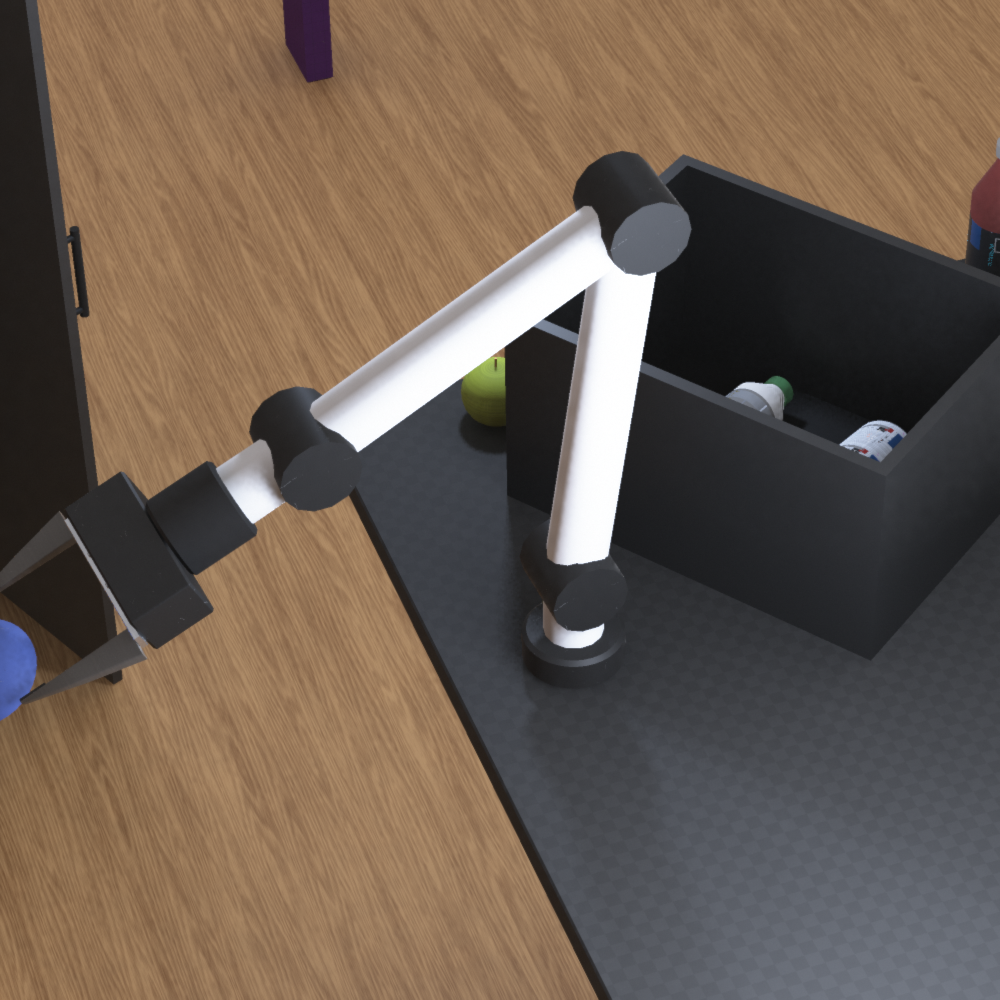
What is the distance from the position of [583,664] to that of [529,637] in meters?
0.06

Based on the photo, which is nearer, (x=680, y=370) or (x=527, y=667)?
(x=527, y=667)

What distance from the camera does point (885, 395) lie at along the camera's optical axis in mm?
3198

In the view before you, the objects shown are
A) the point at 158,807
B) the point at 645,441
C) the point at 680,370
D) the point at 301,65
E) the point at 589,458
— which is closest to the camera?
the point at 589,458

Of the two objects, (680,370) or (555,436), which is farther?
(680,370)

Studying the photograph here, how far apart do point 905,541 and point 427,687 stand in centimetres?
122.5

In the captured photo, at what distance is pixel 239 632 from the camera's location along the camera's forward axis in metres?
4.14

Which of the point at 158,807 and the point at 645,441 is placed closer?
the point at 645,441

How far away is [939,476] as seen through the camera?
2.95 meters

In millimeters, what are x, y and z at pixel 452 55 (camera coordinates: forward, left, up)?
(5098, 73, 683)

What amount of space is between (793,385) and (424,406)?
364 millimetres

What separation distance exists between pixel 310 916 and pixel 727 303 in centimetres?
96.1

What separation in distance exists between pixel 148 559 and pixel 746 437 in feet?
1.84

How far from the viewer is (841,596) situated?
9.705 feet

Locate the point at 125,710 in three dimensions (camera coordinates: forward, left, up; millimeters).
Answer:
(4042, 457, -257)

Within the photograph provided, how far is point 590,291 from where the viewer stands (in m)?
2.73

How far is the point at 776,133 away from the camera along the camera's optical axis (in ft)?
16.17

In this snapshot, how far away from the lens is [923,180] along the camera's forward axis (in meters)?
4.84

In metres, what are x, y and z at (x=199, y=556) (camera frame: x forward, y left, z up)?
(2.696, 0.244, -0.046)

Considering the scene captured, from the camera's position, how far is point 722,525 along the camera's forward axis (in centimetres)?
299.9

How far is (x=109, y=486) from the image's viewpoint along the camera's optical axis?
8.931 ft

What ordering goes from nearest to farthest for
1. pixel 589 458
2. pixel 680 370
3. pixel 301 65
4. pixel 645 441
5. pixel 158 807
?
pixel 589 458 → pixel 645 441 → pixel 680 370 → pixel 158 807 → pixel 301 65

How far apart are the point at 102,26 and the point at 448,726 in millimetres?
1637
